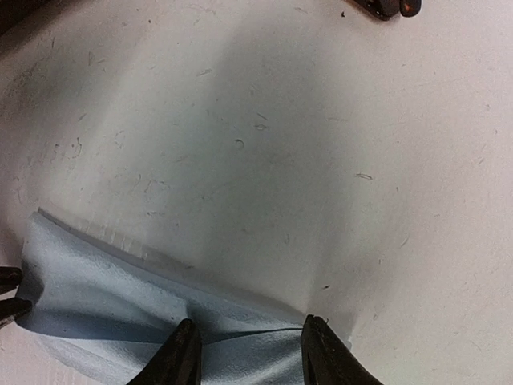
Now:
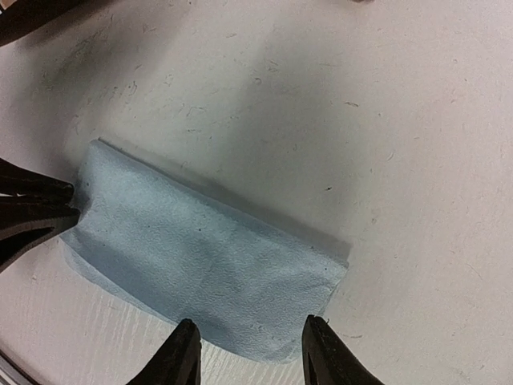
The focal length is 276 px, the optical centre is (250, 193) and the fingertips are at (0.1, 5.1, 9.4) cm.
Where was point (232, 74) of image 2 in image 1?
[203, 134]
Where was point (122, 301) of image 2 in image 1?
[101, 383]
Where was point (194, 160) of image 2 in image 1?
[157, 251]
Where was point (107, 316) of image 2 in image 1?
out of view
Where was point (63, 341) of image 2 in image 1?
out of view
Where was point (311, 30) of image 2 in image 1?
[315, 65]
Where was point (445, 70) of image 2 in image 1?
[475, 121]
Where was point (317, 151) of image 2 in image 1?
[314, 242]
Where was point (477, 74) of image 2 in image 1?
[509, 122]
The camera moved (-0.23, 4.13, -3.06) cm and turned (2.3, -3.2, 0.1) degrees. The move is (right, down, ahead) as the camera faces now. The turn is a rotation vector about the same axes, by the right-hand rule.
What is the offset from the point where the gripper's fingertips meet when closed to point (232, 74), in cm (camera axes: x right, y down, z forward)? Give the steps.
Same point in image 1: (203, 134)
Lens distortion: small
With the camera's turn undone = (203, 134) rotated by (-2.3, 3.2, -0.1) degrees = (219, 146)
Parallax in y = 146 − 74 = 72 px
Pixels from centre = 146 − 193 = -47 px
Depth = (focal length × move down − pixels from centre × move ahead) ÷ parallax = (276 × 4.13 − (-47) × (-3.06)) ÷ 72 = (1139.88 − 143.82) ÷ 72 = 996.06 ÷ 72 = 13.8 cm
Right of the camera ≈ -1.0 cm
Down from the camera ≈ -6.3 cm
From the fingertips = (right, down, depth) − fingertips = (-1.0, -6.3, 13.8) − (0.1, 5.1, 9.4) = (-1.1, -11.4, 4.4) cm
Between the fingers? no
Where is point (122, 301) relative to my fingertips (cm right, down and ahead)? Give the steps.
Same point in image 1: (101, 383)
Lens distortion: too large to triangulate
Depth ≈ 12.8 cm
Right of the camera ≈ -6.8 cm
Down from the camera ≈ 5.8 cm
From the fingertips = (right, down, depth) − fingertips = (-6.8, 5.8, 12.8) − (0.1, 5.1, 9.4) = (-6.9, 0.7, 3.4) cm
Between the fingers? no
